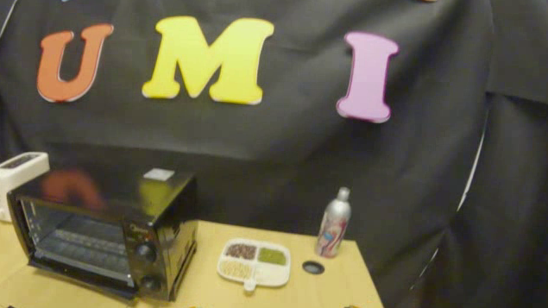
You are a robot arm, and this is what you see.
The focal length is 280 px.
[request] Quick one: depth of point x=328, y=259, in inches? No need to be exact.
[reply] ~26 inches
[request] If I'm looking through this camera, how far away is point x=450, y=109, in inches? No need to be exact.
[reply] ~29 inches
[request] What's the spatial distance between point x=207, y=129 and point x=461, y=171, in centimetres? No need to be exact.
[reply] ~82 centimetres
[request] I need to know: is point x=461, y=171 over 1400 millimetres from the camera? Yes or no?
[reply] no
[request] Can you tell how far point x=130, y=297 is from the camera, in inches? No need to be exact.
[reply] ~15 inches
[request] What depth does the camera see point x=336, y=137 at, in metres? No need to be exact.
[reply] ~0.78 metres
